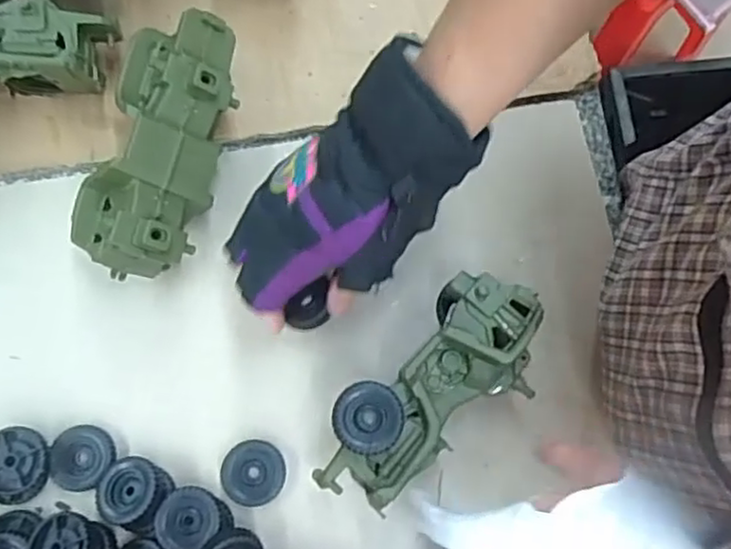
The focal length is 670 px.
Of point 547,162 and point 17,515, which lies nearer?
point 17,515

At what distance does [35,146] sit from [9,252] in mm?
84

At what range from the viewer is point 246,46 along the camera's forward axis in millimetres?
553

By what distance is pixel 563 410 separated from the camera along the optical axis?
1.651ft

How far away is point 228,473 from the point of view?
47.3cm

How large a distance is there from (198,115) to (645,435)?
1.193ft

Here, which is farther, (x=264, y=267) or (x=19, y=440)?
(x=19, y=440)

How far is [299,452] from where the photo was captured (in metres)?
0.492

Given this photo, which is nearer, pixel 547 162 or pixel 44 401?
pixel 44 401

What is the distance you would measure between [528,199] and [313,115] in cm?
18.6

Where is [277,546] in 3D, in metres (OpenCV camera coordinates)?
(-0.062, 0.191, 0.478)

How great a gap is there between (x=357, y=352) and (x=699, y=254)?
0.249m

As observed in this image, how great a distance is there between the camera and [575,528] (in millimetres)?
339

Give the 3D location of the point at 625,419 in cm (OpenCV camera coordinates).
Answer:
(16.7, 9.3, 43.1)

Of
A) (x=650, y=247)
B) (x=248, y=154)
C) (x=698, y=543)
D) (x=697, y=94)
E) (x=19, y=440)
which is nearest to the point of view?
(x=698, y=543)

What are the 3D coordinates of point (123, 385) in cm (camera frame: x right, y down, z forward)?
(-18.0, 8.2, 50.7)

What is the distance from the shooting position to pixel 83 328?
0.516m

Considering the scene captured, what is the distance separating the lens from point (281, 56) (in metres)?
0.554

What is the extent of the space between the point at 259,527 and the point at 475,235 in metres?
0.267

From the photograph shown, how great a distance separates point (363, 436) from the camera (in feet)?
1.395

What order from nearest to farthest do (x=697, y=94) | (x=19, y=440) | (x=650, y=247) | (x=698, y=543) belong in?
(x=698, y=543)
(x=650, y=247)
(x=19, y=440)
(x=697, y=94)

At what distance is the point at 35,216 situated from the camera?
0.527 metres

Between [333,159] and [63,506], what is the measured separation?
0.315 metres
